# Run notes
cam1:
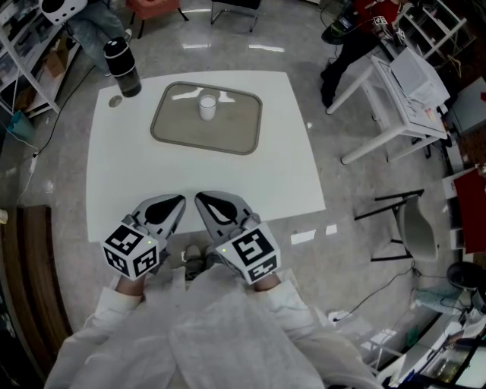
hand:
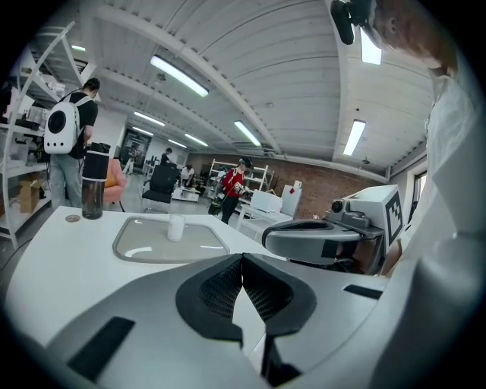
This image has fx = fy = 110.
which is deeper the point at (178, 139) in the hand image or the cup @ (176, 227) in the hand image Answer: The point at (178, 139) in the hand image.
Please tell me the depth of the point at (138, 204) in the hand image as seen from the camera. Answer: Maybe 7 feet.
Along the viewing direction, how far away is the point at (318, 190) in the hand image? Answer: Somewhere near 11 feet.
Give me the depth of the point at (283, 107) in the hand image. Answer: The depth is 7 feet.
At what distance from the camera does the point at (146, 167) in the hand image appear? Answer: About 16 feet from the camera.
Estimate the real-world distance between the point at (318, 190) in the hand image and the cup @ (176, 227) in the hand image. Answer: 14 feet or so.
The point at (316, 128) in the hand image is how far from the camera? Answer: That's 8 feet.
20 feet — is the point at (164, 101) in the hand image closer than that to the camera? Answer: yes
